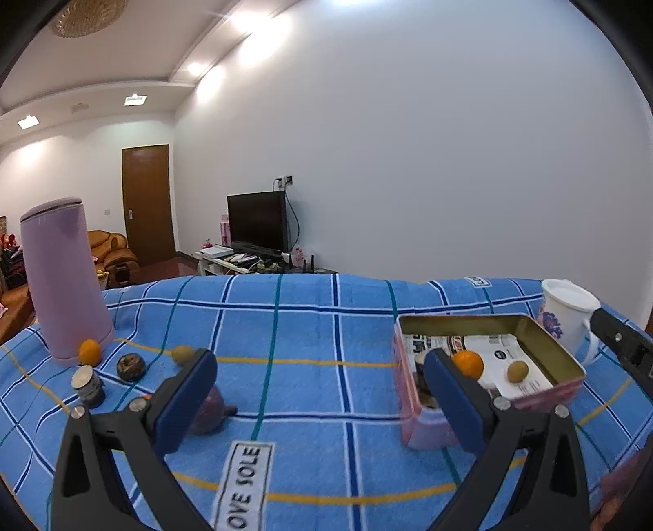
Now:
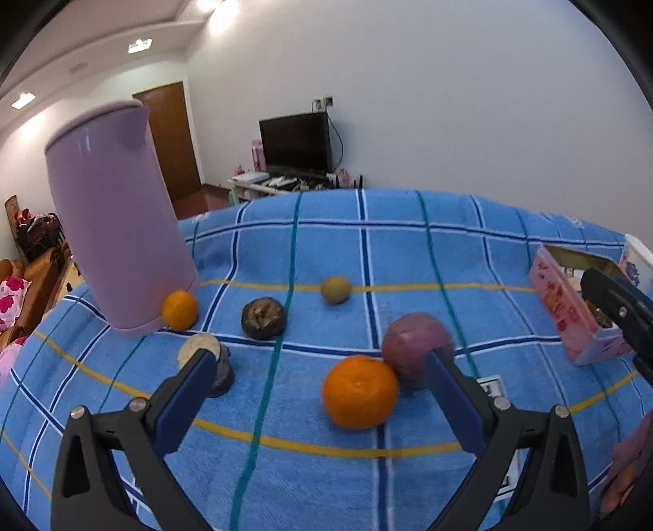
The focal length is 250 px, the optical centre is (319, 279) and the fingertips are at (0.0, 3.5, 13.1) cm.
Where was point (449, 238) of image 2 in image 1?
[297, 317]
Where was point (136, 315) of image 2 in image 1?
[65, 350]
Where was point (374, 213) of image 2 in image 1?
[233, 297]
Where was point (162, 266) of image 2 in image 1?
[83, 321]
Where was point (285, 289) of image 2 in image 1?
[157, 352]
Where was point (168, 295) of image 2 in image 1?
[83, 341]
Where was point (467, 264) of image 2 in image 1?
[310, 342]
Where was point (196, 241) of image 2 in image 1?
[119, 307]
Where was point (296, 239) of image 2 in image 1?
[173, 315]
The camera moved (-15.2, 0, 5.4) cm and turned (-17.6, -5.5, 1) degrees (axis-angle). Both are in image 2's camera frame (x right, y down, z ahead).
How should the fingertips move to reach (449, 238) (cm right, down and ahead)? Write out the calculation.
In image 1: (297, 317)
Lens distortion: too large to triangulate
Estimated depth ≈ 26.4 cm
Right of the camera ≈ 15.3 cm
Down from the camera ≈ -4.9 cm
From the fingertips = (right, down, depth) - fingertips = (15.3, -4.9, 26.4) - (0.0, 3.5, 13.1) = (15.3, -8.4, 13.3) cm
Would closing now pinch that exact spot? no
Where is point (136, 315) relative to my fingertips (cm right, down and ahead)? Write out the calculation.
In image 1: (65, 350)
Lens distortion: too large to triangulate
Estimated depth ≈ 20.0 cm
Right of the camera ≈ -18.3 cm
Down from the camera ≈ 3.6 cm
From the fingertips = (right, down, depth) - fingertips = (-18.3, 3.6, 20.0) - (0.0, 3.5, 13.1) = (-18.3, 0.1, 6.9) cm
Would closing now pinch that exact spot? no
